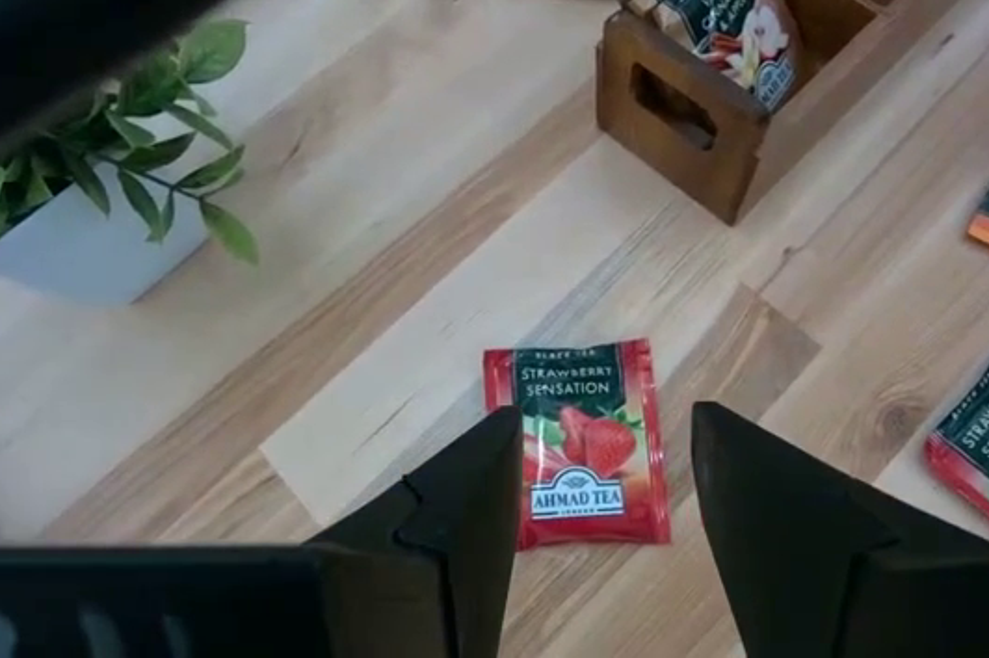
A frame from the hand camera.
Operator: What is the separation between the fingertips and the red strawberry sachet at pixel x=582, y=389? Roughly is fine.
Robot: Estimated at 0.12 m.
